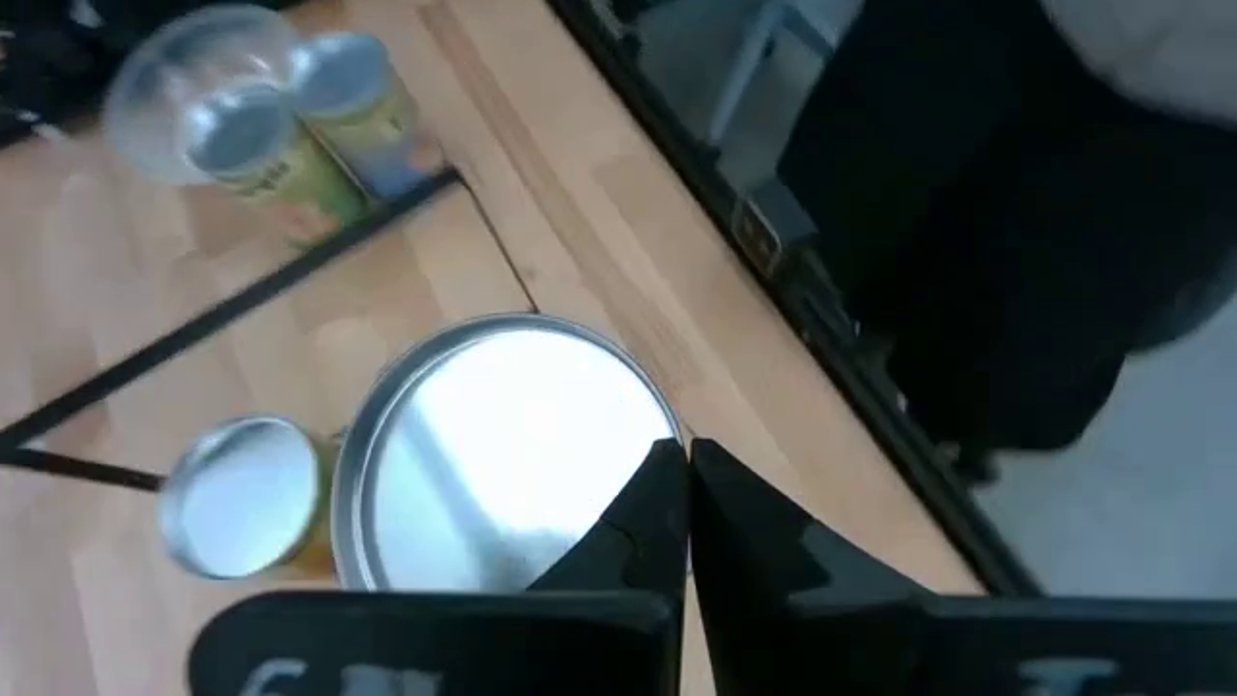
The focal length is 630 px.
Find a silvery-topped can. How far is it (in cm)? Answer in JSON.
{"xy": [354, 105], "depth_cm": 37.7}
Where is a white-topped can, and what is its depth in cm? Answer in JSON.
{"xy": [246, 490], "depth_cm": 25.3}
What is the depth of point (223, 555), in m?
0.244
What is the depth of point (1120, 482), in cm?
102.5
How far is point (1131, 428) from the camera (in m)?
1.054
